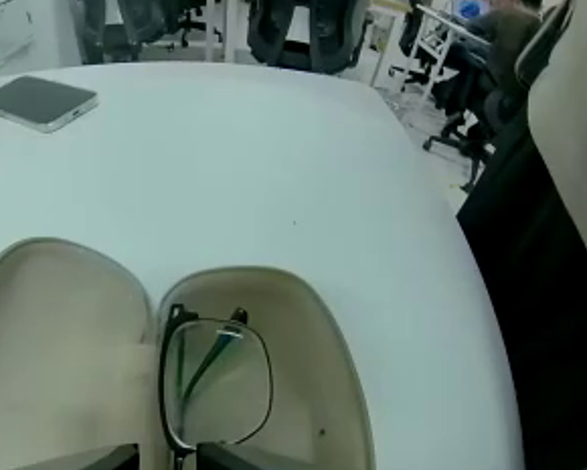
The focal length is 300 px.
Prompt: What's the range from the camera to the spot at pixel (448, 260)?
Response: Approx. 24cm

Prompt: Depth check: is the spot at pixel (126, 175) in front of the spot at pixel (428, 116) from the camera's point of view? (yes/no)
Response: Yes

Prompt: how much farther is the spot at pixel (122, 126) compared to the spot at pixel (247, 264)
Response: Approx. 6cm

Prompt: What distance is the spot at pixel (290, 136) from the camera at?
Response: Approx. 29cm

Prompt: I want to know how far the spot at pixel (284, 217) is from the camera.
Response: Approx. 22cm

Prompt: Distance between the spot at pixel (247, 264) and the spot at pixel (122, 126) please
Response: Approx. 18cm

